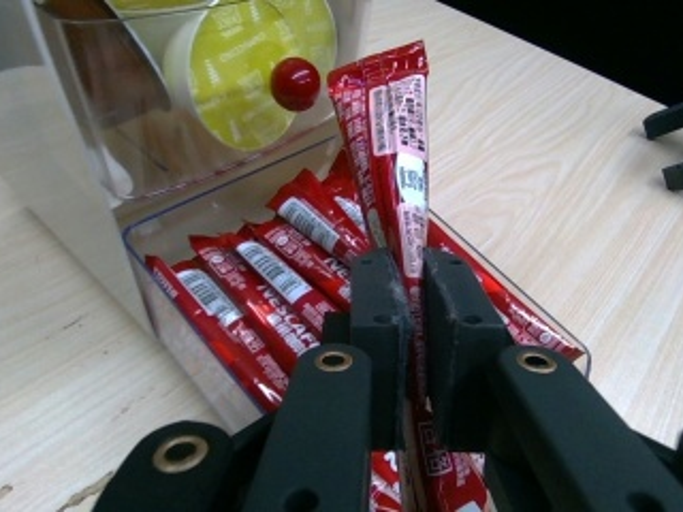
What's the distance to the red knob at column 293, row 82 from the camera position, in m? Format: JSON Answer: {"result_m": 0.153}
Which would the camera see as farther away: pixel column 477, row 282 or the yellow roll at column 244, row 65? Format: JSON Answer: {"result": "yellow roll at column 244, row 65"}
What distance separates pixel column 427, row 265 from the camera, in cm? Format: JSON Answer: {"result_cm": 9.6}
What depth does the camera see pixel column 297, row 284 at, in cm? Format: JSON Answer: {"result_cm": 19.1}
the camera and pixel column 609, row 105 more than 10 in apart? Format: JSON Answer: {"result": true}
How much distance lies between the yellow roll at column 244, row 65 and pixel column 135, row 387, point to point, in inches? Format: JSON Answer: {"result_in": 6.1}
